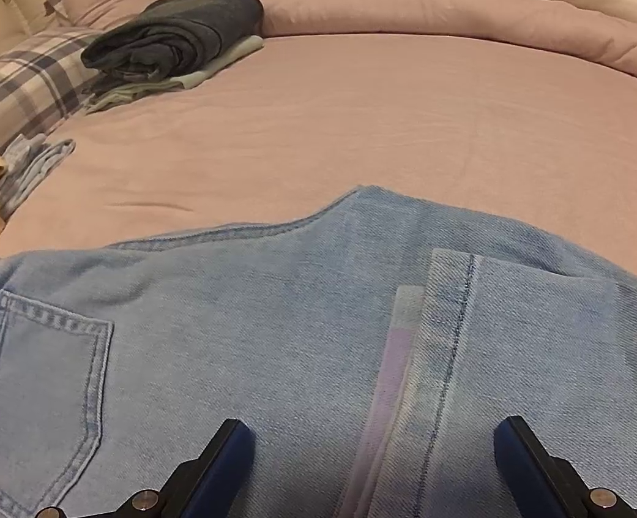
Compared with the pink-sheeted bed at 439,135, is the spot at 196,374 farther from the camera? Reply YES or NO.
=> NO
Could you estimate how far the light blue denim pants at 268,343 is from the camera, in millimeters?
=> 140 millimeters
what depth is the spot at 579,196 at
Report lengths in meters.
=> 0.181 meters
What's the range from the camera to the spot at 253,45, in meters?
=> 0.508 meters
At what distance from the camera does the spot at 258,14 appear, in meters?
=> 0.513 meters
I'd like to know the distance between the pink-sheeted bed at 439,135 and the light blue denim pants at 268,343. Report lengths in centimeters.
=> 18.5 centimeters
